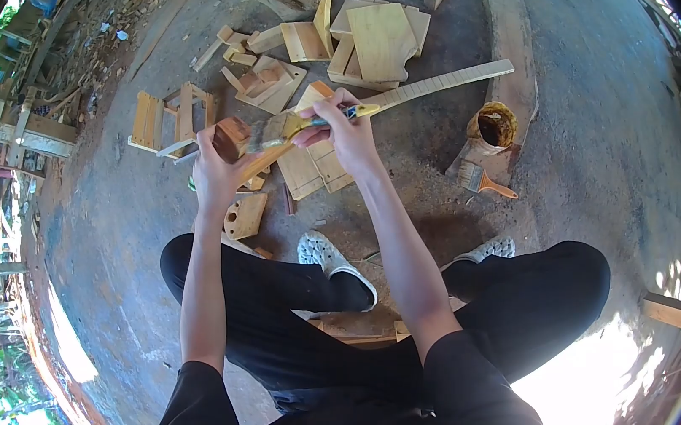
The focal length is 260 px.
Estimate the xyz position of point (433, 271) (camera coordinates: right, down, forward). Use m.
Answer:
(0.144, 0.091, 0.376)

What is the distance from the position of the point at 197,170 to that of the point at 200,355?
30.7 cm

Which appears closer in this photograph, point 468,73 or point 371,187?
point 371,187

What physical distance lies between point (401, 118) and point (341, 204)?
0.322 m

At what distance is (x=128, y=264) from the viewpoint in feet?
2.972

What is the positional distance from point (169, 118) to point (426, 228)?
1110 millimetres

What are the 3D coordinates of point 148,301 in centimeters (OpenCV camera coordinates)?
(-87.2, 41.3, 89.5)

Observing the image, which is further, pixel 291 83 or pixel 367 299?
pixel 291 83

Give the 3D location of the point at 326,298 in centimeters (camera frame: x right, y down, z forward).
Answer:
(-3.3, 20.7, 60.3)

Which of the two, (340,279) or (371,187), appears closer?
(371,187)

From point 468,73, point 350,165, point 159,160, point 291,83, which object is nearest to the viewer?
point 350,165

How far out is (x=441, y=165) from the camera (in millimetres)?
719

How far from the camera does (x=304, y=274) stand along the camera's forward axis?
0.591 meters

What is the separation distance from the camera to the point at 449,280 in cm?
54.1

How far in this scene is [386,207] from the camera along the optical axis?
15.00 inches

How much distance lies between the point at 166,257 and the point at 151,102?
638 millimetres

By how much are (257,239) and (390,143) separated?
52.0cm

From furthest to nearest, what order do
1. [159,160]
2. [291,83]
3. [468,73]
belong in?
1. [159,160]
2. [291,83]
3. [468,73]

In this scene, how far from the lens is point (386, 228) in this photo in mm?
388

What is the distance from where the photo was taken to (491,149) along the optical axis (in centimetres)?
55.2

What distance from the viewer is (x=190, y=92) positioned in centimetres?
69.3

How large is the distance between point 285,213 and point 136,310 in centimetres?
94.2

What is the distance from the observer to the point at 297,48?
0.730m
